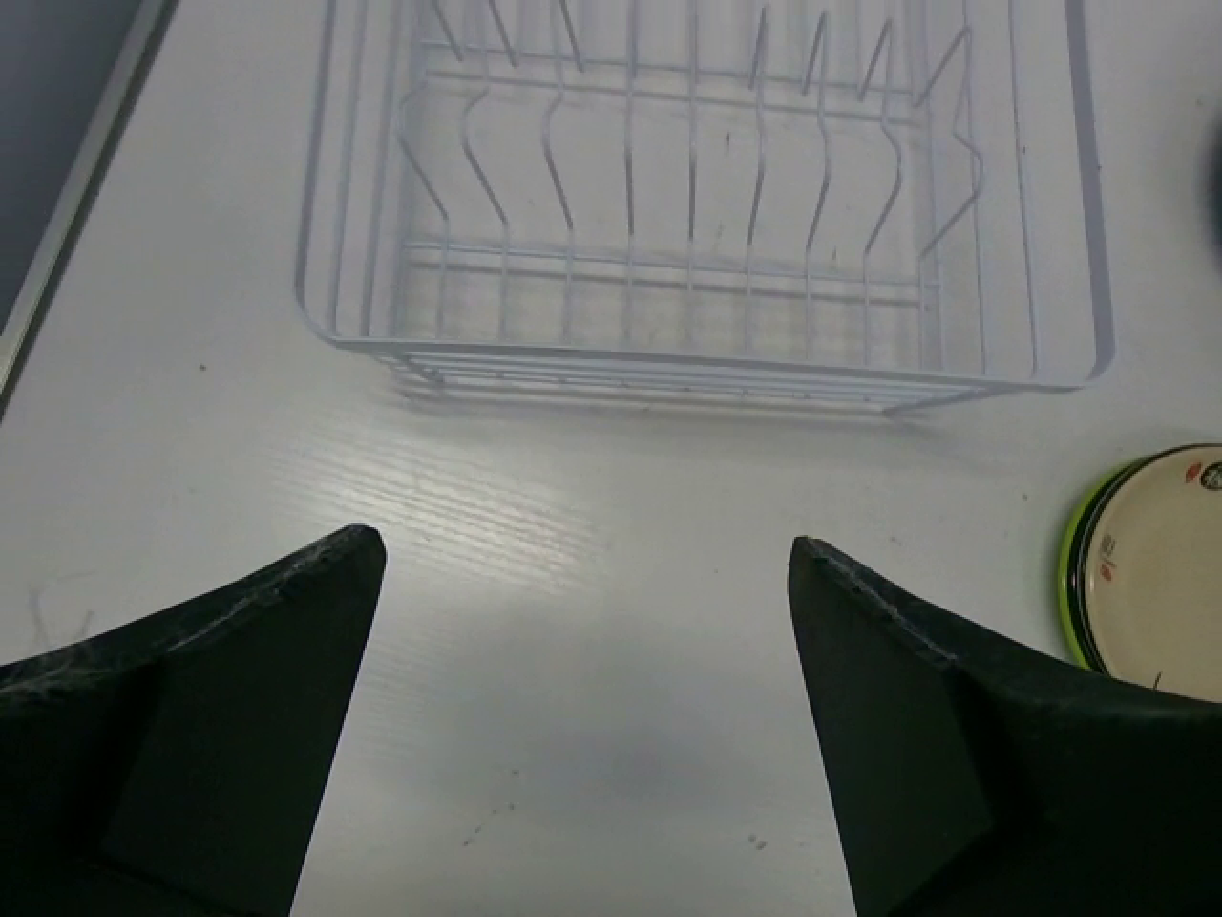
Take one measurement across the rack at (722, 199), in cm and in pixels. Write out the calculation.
Real size ~ 44.1 cm
Edges: (306, 205), (1100, 205)
Apparent size = 1100 - 306 = 794 px
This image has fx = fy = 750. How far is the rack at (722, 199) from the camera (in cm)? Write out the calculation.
Depth = focal length * real size / apparent size = 750 * 44.1 / 794 = 41.7 cm
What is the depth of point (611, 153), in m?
0.40
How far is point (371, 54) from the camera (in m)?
0.40
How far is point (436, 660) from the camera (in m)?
0.35
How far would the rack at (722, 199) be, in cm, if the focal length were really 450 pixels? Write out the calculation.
Depth = focal length * real size / apparent size = 450 * 44.1 / 794 = 25.0 cm
